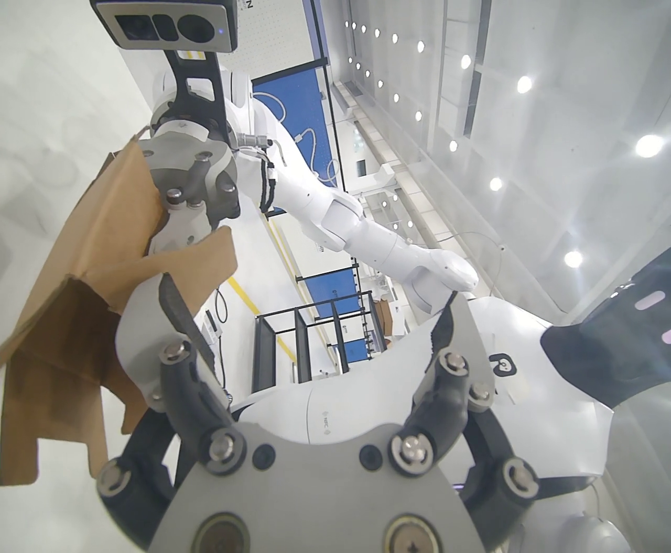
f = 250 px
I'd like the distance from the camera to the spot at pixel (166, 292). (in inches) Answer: around 3.7 inches
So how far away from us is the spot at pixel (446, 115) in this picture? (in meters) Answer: around 4.422 meters
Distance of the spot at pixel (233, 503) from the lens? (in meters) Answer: around 0.051 meters
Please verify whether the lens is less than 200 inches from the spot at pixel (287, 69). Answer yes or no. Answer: yes
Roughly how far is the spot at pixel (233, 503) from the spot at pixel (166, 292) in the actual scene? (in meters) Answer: around 0.072 meters
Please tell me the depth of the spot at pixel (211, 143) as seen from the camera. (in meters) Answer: around 0.182 meters
